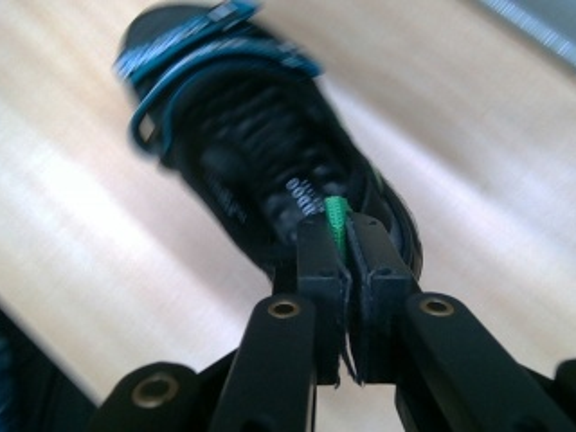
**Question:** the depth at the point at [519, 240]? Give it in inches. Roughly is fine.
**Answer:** About 8 in.

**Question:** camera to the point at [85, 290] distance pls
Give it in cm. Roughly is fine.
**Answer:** Approximately 22 cm.

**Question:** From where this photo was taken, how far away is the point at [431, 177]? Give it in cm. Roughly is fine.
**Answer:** Approximately 21 cm.

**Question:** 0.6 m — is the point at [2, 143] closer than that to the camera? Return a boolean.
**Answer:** True

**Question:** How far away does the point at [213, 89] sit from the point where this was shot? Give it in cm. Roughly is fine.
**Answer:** The depth is 16 cm.

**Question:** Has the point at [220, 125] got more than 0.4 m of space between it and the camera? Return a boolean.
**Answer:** False

